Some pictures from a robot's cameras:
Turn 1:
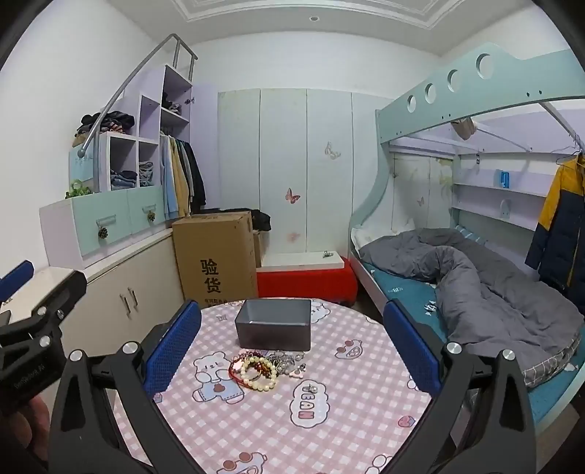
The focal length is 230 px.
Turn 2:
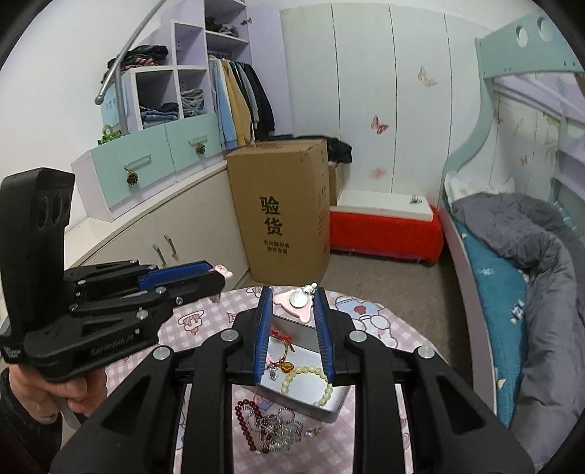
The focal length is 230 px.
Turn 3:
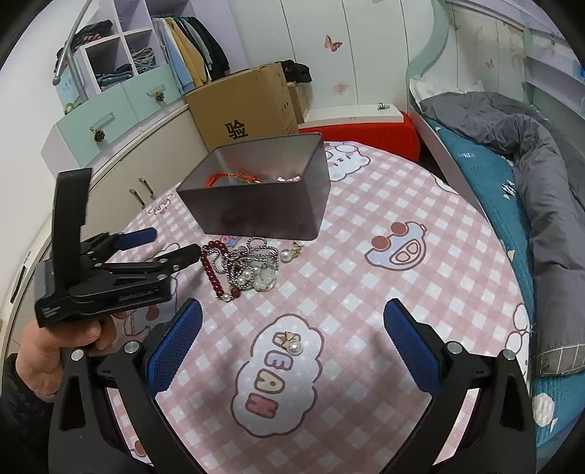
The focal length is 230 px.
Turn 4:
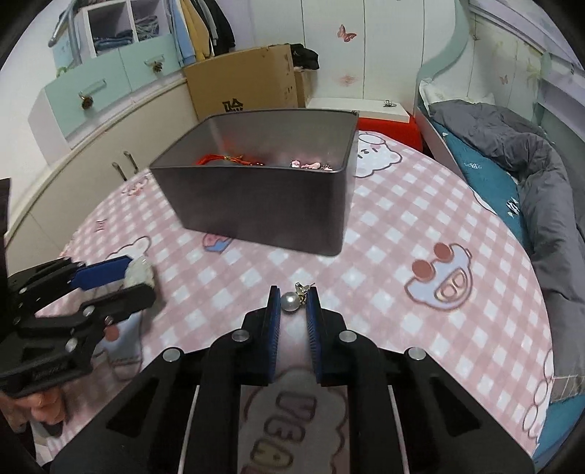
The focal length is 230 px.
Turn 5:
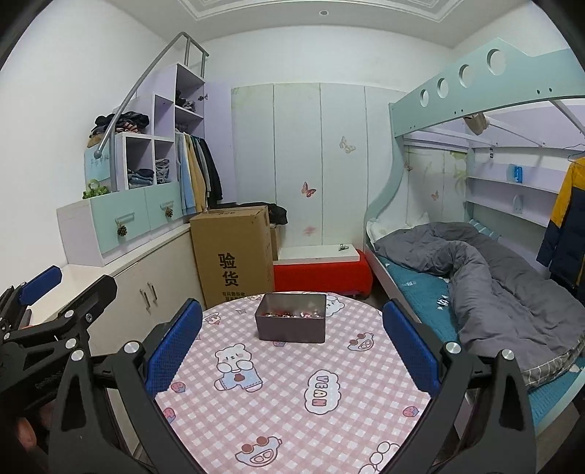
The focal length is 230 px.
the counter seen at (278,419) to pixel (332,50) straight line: 92.4 in
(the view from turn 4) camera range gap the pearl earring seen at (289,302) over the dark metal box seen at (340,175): 1.0 in
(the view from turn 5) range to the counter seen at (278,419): 10.0 in
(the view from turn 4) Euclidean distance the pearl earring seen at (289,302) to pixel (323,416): 2.7 in
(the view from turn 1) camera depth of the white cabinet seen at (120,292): 28.6 in
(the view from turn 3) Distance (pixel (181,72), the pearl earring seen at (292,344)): 53.1 in
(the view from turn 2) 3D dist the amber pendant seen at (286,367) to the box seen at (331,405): 3.2 in
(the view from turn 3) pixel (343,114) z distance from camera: 50.3 in
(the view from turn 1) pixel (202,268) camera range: 48.8 in
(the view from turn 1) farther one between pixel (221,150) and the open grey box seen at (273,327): pixel (221,150)
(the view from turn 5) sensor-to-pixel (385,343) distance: 15.8 in
